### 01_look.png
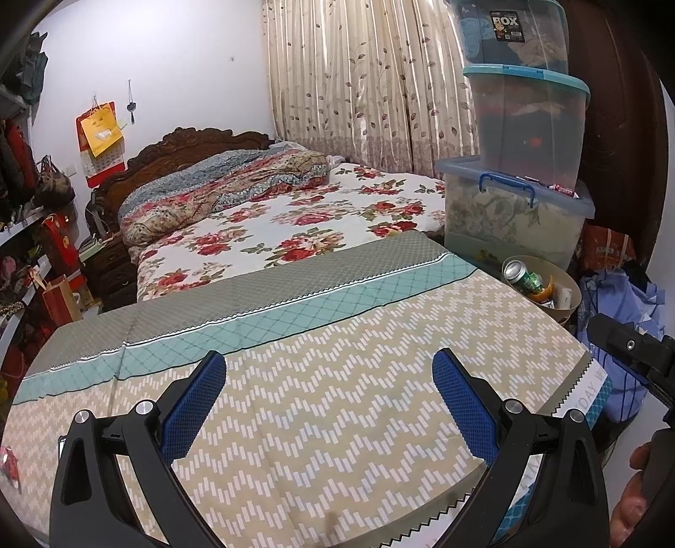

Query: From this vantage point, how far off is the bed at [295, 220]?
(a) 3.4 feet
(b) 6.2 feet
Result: (a) 3.4 feet
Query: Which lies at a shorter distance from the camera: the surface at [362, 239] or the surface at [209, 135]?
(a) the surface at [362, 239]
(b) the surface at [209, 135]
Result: (a) the surface at [362, 239]
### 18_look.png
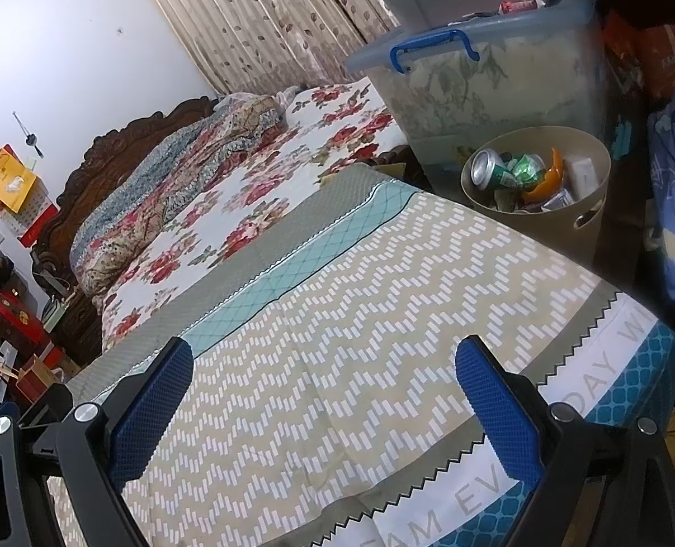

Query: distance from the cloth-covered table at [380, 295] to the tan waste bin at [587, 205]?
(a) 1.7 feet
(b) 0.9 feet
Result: (b) 0.9 feet
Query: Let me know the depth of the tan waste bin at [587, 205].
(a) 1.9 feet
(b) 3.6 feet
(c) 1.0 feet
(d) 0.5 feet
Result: (c) 1.0 feet
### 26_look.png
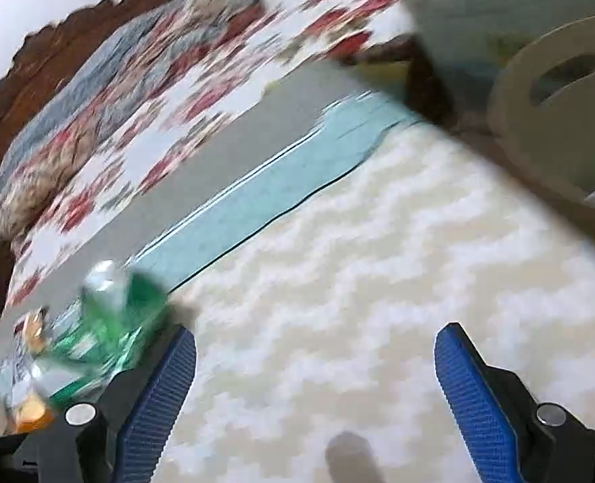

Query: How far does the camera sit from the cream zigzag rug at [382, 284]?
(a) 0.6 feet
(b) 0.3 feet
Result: (a) 0.6 feet
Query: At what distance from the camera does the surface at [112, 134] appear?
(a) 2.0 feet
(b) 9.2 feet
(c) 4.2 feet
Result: (c) 4.2 feet
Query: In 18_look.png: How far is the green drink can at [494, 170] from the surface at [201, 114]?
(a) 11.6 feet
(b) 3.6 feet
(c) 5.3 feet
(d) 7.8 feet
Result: (d) 7.8 feet
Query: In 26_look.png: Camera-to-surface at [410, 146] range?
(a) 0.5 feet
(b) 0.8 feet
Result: (b) 0.8 feet
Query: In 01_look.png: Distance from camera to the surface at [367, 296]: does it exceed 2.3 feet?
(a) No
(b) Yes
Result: (a) No
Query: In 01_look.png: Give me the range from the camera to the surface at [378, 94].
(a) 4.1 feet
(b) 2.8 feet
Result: (a) 4.1 feet
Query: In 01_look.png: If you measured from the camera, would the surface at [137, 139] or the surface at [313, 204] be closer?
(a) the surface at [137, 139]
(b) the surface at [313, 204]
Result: (b) the surface at [313, 204]
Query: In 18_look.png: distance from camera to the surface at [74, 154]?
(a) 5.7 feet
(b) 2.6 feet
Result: (a) 5.7 feet
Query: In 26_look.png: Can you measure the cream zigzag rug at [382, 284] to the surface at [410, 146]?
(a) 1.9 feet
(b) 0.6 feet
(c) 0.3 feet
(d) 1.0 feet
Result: (c) 0.3 feet
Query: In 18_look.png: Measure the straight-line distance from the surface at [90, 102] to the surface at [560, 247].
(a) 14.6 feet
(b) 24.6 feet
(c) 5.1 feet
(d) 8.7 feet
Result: (d) 8.7 feet
